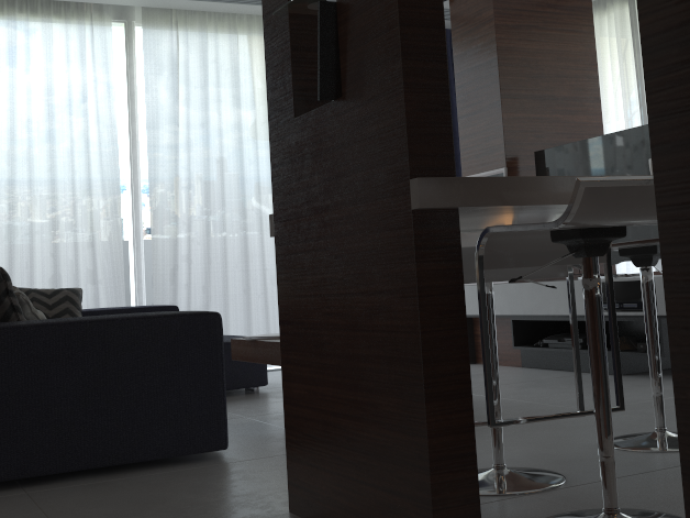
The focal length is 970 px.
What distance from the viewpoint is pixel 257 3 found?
6696mm

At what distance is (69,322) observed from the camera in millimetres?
3159

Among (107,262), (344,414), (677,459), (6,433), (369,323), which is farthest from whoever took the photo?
(107,262)

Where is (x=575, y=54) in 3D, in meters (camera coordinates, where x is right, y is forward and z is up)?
(1.49, 6.18, 1.32)

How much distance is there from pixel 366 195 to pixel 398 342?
0.32 meters

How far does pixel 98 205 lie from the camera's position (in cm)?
656

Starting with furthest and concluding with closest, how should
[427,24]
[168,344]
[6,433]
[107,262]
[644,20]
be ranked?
[107,262] > [168,344] > [6,433] > [427,24] > [644,20]

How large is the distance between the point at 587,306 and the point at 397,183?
544mm

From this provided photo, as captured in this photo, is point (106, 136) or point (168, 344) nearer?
point (168, 344)

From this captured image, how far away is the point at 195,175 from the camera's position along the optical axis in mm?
6828

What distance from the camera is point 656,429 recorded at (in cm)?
312

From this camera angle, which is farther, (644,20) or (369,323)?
(369,323)

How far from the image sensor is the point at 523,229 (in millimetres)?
2068

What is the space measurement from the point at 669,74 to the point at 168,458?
2.62 meters

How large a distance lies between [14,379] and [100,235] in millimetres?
3577

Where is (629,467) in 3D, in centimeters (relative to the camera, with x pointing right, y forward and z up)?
(80, 278, -59)

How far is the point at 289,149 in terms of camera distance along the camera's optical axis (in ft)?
7.95

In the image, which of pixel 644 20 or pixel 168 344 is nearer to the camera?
pixel 644 20

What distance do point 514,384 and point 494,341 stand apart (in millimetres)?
2387

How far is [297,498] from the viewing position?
8.10 feet

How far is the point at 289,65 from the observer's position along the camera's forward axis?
7.88 ft

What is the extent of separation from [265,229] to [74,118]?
1.53 metres

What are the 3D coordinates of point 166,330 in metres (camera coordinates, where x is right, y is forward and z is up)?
(-0.60, 3.29, -0.24)
